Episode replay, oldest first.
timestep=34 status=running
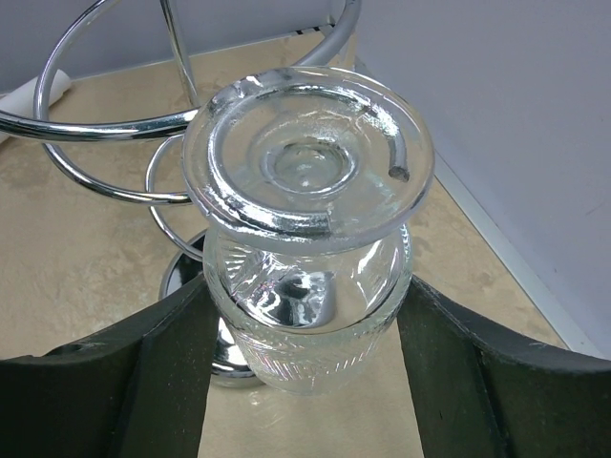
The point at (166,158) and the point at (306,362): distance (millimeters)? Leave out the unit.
353
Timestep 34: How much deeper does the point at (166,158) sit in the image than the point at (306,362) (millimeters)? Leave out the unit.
289
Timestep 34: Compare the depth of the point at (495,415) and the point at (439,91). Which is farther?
point at (439,91)
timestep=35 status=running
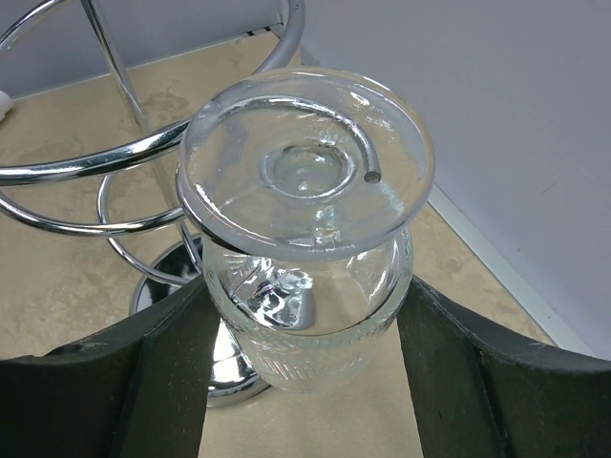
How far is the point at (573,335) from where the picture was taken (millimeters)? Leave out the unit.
305
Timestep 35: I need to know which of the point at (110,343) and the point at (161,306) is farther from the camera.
point at (161,306)
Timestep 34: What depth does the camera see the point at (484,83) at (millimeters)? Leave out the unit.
353
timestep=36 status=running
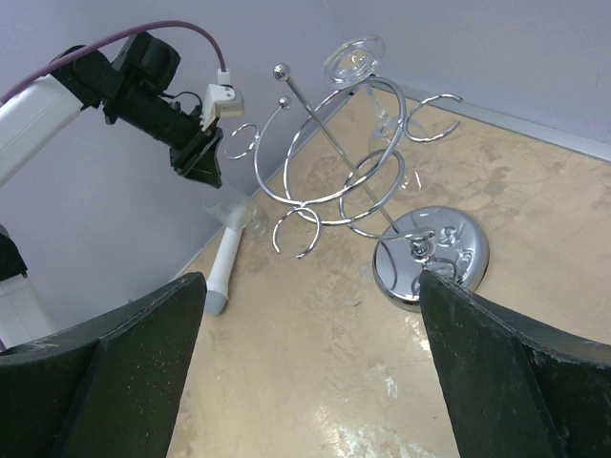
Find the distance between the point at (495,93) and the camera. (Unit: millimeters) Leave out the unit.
544
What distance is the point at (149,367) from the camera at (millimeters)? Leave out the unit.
104
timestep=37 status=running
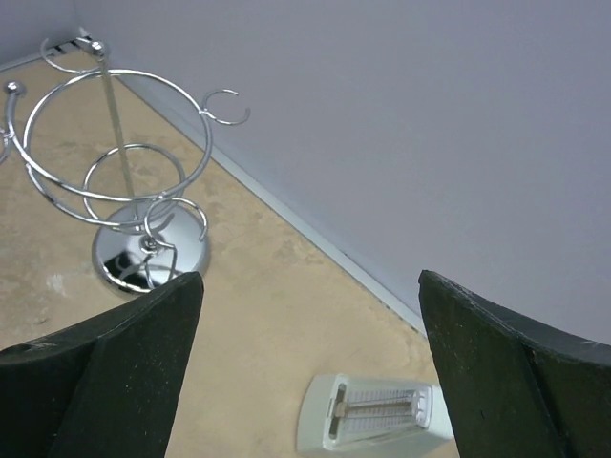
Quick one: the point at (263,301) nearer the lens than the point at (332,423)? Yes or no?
No
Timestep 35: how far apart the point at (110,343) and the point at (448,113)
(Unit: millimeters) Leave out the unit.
360
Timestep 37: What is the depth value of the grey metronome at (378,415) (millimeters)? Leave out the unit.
343
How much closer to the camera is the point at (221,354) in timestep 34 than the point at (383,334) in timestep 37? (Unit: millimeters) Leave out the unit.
274
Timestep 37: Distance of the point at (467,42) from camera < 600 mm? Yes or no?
Yes
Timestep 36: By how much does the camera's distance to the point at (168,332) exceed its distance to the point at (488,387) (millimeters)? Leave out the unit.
30
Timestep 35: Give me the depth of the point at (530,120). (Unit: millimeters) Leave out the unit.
288
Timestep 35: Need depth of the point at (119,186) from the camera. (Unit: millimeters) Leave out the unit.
387
